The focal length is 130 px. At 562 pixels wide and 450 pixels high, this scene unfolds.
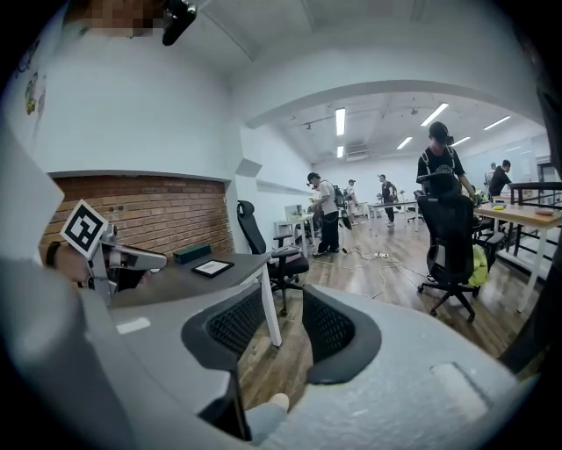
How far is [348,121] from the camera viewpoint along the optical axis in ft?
9.623

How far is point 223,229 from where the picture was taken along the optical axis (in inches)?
56.58

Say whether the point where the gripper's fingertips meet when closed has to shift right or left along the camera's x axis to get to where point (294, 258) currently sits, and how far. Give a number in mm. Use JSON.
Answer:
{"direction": "right", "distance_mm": 139}

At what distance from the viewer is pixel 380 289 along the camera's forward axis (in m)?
1.153

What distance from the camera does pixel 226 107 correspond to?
4.391ft

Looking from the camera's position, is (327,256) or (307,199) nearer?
(327,256)

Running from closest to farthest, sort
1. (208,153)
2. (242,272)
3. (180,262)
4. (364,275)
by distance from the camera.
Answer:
(242,272)
(180,262)
(208,153)
(364,275)

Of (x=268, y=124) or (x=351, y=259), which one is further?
(x=268, y=124)

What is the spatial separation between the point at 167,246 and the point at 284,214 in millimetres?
2397

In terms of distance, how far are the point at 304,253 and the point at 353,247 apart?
103.2 centimetres

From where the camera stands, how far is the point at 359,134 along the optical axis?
362.1 centimetres

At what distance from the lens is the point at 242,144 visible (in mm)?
1308

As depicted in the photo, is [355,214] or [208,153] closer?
[208,153]

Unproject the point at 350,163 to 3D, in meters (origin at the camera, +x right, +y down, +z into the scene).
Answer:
(2.722, -2.272, 4.668)

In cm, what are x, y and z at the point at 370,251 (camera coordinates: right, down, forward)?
(159.0, 56.0, 210.7)

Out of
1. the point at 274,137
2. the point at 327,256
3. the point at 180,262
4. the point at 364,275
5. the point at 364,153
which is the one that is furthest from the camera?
the point at 364,153

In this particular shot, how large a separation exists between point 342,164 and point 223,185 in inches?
192.94

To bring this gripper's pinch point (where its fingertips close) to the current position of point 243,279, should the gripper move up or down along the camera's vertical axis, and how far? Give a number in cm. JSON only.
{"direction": "down", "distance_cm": 20.1}

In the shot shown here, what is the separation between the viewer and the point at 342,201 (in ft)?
7.254

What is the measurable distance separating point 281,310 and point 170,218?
4.211 ft

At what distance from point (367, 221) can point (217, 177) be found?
16.528ft

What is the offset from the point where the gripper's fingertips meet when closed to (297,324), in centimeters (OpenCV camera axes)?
(14.1, 84.3, 86.5)

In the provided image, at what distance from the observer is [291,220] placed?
7.963 feet

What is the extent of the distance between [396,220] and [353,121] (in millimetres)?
3479

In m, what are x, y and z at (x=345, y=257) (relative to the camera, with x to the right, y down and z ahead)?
(1.110, 0.633, 2.144)

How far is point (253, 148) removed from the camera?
148.4 centimetres

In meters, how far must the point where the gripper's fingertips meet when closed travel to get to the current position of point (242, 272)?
0.535
